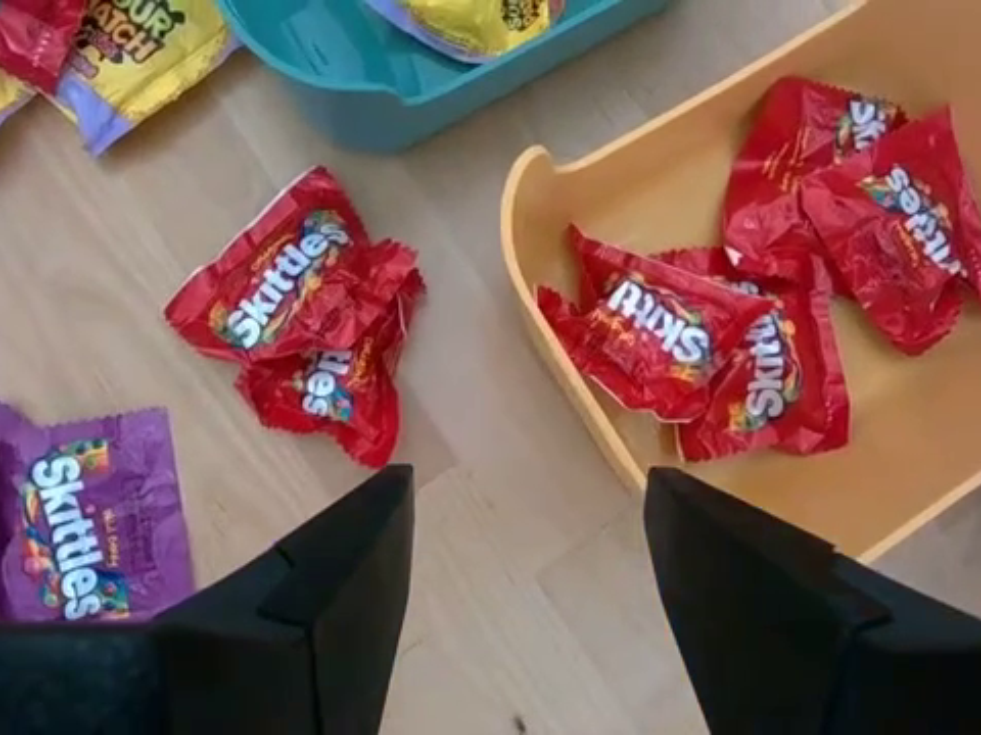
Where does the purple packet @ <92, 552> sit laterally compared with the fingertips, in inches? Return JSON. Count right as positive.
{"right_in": -5.6}
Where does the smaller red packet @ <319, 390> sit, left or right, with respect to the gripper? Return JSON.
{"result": "left"}
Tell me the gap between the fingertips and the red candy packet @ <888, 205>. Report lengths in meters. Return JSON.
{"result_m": 0.212}
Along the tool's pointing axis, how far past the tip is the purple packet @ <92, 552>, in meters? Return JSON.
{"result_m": 0.098}
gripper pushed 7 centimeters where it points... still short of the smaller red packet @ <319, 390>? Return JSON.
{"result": true}
